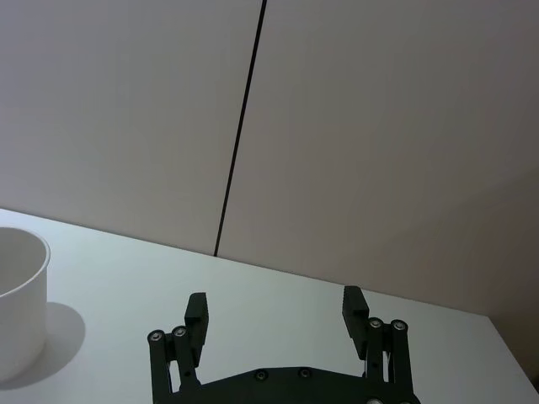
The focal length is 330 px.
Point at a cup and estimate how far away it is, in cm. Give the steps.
Position in the image: (25, 252)
Edges: (25, 231), (25, 369)
Size in the image = 369 - 231 = 138 px
Real size ~ 12.2 cm
Depth = focal length * real size / size in the image = 330 * 12.2 / 138 = 29.2 cm
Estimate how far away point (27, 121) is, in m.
0.395
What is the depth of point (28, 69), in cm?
36.6
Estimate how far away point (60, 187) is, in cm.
43.7
